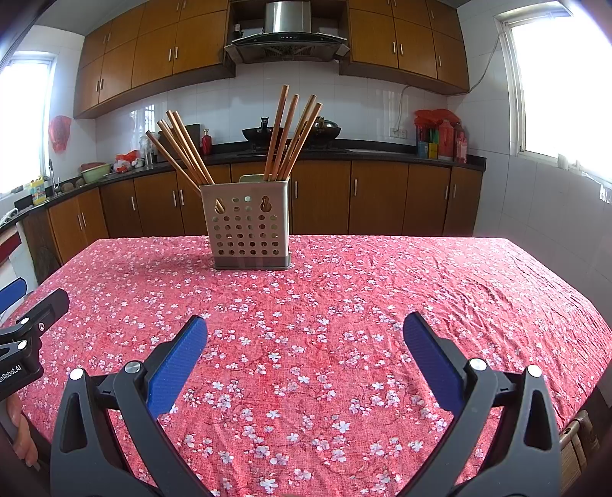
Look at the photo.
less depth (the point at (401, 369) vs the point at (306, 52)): the point at (401, 369)
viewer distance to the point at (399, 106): 173 cm
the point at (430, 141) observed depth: 173 cm
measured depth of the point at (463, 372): 6 cm
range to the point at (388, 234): 162 cm
